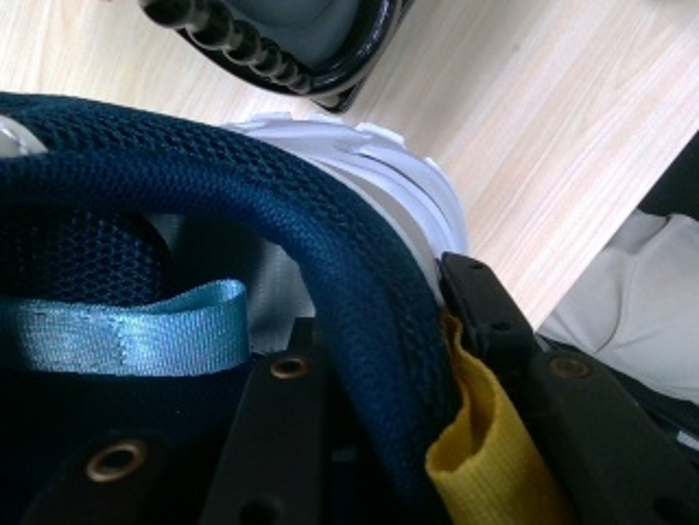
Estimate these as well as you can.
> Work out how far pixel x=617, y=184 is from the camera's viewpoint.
372 mm.
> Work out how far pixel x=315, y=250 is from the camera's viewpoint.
72 mm.
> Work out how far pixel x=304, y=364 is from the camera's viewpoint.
75 mm.
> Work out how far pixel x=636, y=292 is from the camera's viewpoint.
473 mm.
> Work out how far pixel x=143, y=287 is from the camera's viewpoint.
87 mm.
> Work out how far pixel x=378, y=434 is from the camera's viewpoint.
68 mm.
